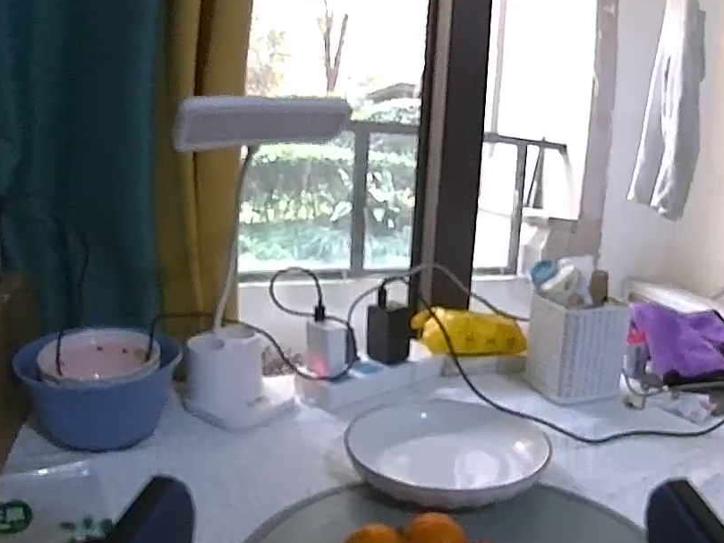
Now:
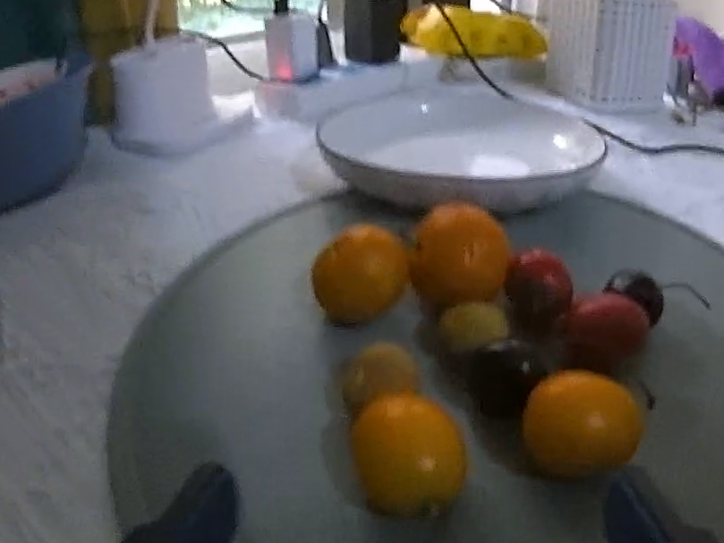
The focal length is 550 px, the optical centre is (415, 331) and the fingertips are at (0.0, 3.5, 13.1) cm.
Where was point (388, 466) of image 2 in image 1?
out of view
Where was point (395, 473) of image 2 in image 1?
out of view
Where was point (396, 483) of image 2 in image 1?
out of view
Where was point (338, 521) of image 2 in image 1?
out of view
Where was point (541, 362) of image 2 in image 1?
out of view
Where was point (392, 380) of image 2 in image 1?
out of view
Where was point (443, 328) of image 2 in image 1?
out of view
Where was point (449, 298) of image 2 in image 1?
out of view
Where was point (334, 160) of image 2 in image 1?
[355, 462]
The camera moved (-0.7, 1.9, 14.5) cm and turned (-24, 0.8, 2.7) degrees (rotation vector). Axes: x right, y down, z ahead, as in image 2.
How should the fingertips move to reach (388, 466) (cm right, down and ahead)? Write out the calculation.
In image 1: out of view, so can't triangulate
Estimated depth: about 14.1 cm
Right of the camera = (x - centre x) * depth / focal length = (388 - 415) * 14.1 / 550 = -0.7 cm
Down from the camera = (y - centre y) * depth / focal length = (466 - 331) * 14.1 / 550 = 3.5 cm
From the fingertips = (right, down, depth) - fingertips = (-0.7, 3.5, 14.1) - (0.0, 3.5, 13.1) = (-0.7, 0.0, 1.0) cm
Between the fingers? maybe
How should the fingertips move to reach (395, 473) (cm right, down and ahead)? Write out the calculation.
In image 1: out of view, so can't triangulate
Estimated depth: about 14.0 cm
Right of the camera = (x - centre x) * depth / focal length = (395 - 415) * 14.0 / 550 = -0.5 cm
Down from the camera = (y - centre y) * depth / focal length = (473 - 331) * 14.0 / 550 = 3.6 cm
From the fingertips = (right, down, depth) - fingertips = (-0.5, 3.6, 14.0) - (0.0, 3.5, 13.1) = (-0.5, 0.1, 0.9) cm
Between the fingers? maybe
